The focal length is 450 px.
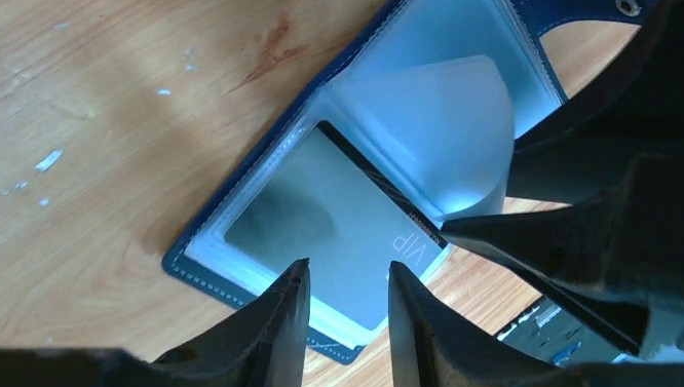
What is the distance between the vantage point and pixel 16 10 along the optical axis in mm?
115

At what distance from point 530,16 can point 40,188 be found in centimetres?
18.3

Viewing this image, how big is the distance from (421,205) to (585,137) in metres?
0.07

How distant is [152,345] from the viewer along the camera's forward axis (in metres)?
0.17

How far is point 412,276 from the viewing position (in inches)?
5.04

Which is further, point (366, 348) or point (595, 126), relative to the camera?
point (366, 348)

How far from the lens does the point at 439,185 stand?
173 millimetres

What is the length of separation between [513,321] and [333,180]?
16.9cm

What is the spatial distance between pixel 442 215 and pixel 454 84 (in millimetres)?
54

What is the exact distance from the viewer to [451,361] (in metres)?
0.07

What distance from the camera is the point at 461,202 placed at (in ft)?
0.59

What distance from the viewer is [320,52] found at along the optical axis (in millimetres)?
152

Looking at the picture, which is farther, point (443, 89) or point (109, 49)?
point (443, 89)

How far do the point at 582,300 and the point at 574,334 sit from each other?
186mm

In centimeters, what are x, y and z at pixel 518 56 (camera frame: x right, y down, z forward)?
(6.5, -5.0, 16.4)

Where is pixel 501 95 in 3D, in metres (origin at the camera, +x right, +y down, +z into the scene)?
(0.057, -0.035, 0.159)

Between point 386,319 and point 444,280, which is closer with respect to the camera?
point 386,319

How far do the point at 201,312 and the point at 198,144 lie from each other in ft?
0.22

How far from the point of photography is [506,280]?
0.24m

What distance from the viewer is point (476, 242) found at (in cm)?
15.3

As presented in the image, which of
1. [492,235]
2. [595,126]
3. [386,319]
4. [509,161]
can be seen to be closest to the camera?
[595,126]

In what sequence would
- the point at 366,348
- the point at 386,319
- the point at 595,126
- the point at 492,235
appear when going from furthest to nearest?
the point at 366,348 > the point at 386,319 > the point at 492,235 > the point at 595,126

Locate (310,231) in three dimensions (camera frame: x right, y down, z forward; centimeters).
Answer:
(-1.1, 1.4, 16.3)
